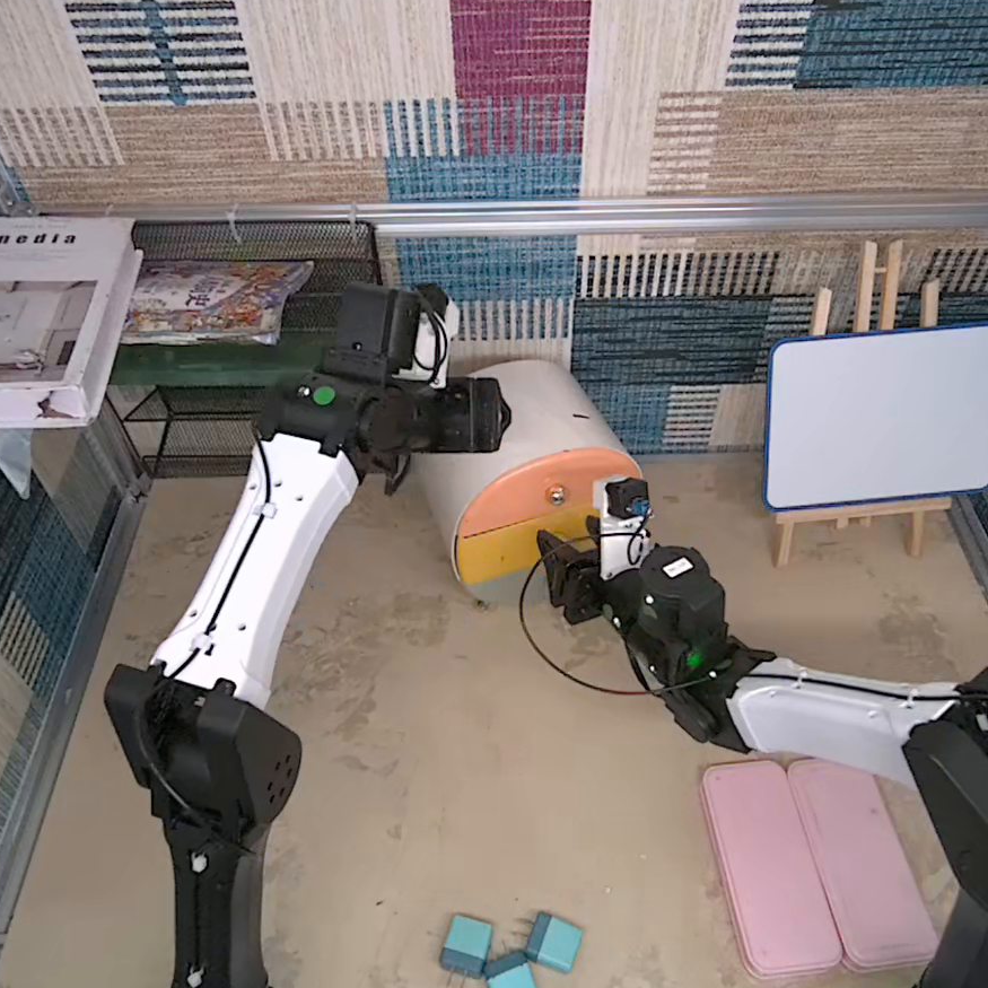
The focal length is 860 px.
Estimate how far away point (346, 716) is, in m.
0.987
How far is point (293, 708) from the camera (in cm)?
99.5
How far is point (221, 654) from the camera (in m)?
0.523
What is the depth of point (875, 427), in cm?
103.7
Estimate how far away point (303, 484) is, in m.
0.571
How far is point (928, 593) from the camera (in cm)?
108.5
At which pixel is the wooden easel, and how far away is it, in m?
(891, 253), 0.971 m
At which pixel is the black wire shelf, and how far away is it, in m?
(160, 429), 1.168 m
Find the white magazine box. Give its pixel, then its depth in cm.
(28, 312), 77.5 cm
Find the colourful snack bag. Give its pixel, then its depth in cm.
(173, 300), 85.7 cm
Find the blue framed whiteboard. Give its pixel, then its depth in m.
(910, 410), 1.024 m
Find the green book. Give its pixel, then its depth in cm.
(325, 361), 64.9 cm
